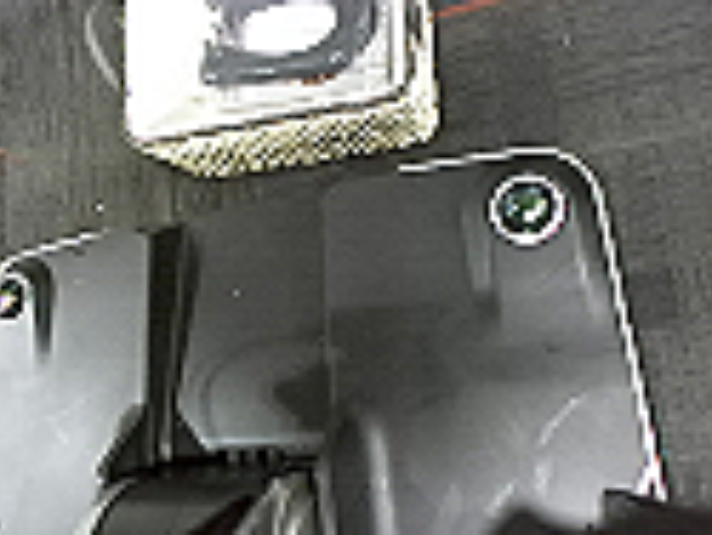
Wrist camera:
| nearest to cam (the spot at (111,412)|the spot at (566,276)) | spot at (566,276) |
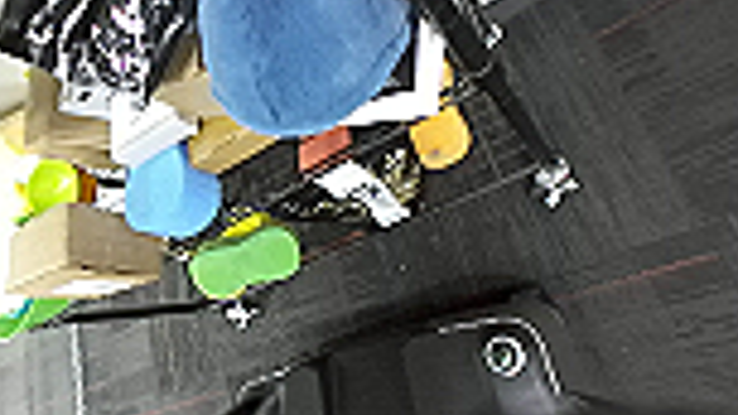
| nearest to cam (the spot at (475,147)|the spot at (359,176)) | spot at (359,176) |
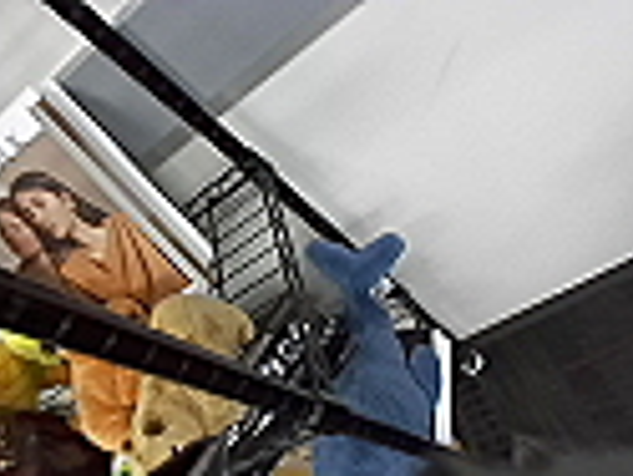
| nearest to cam (the spot at (12,154)|the spot at (544,265)) | spot at (12,154) |
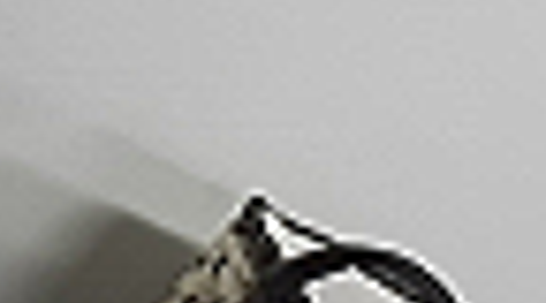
| nearest to cam (the spot at (519,56)|the spot at (72,200)) | spot at (72,200) |
